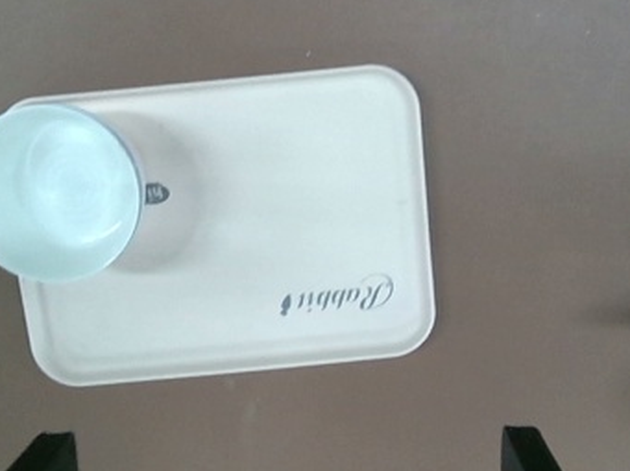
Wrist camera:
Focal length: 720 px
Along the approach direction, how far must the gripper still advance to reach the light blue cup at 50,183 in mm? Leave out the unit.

347

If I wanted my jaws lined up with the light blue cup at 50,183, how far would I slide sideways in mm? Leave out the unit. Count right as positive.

-195

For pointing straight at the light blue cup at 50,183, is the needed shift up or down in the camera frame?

up

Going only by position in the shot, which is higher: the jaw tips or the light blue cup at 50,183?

the light blue cup at 50,183

